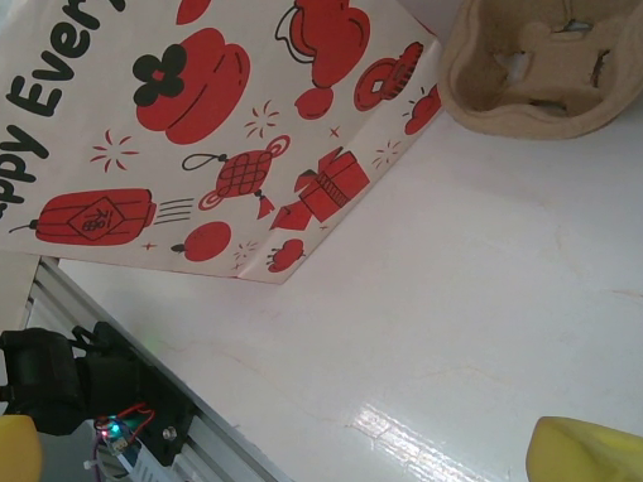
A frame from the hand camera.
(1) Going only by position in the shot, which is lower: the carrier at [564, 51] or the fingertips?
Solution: The fingertips
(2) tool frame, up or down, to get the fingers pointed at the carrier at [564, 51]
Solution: Up
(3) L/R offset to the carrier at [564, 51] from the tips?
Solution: 6 inches to the right
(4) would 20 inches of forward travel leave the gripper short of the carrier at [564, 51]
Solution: Nope
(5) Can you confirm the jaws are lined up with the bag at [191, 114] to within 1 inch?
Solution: Nope
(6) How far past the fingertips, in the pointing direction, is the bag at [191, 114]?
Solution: ~7 inches
